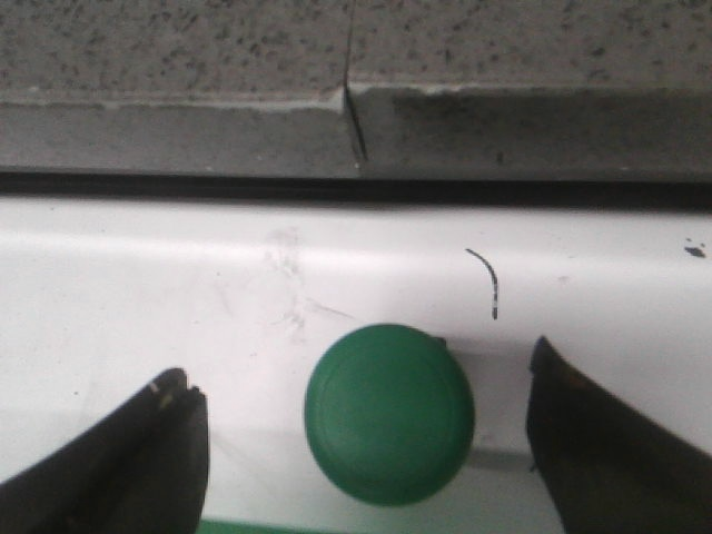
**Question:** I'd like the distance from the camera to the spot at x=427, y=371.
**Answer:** about 4.8 in

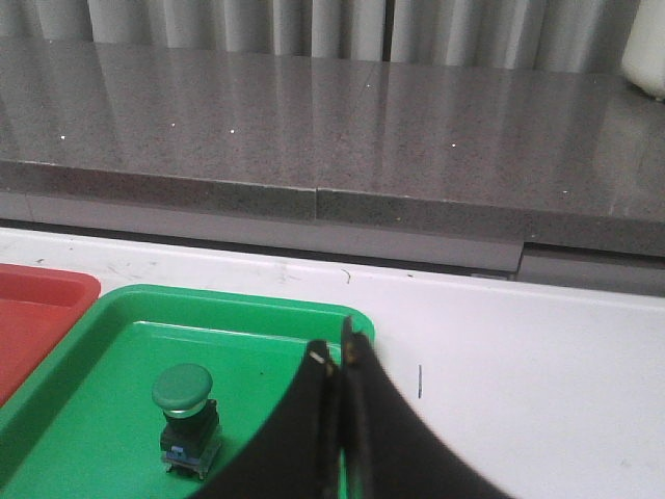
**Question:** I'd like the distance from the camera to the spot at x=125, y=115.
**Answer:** about 28.8 in

